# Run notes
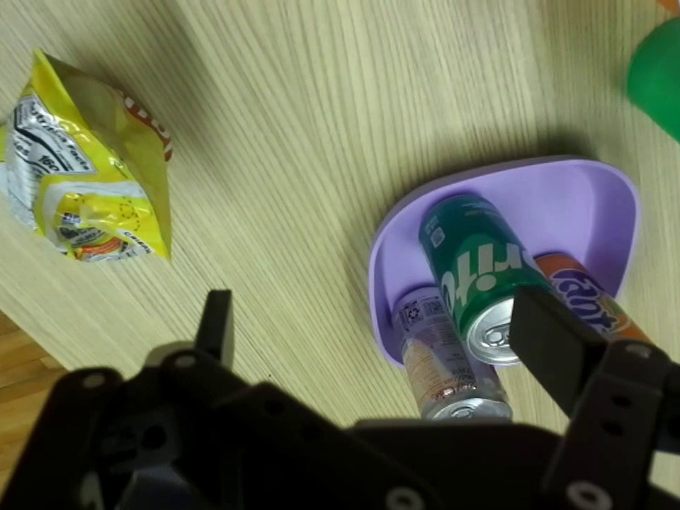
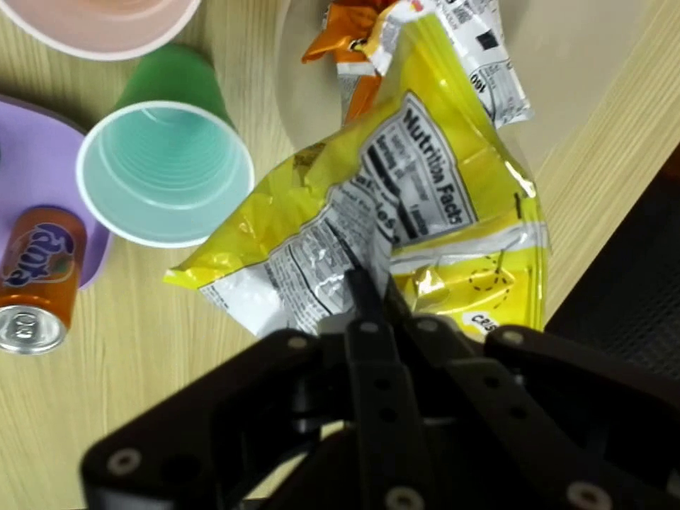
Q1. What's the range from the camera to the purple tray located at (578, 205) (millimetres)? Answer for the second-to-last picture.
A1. 359

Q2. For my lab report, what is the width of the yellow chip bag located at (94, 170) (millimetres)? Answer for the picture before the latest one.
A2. 97

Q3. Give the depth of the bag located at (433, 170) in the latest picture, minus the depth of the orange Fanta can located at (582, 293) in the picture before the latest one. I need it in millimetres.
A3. -200

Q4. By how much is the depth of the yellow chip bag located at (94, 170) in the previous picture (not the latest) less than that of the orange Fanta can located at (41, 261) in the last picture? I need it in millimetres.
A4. 127

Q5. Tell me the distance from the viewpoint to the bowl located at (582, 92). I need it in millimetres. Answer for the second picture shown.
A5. 333

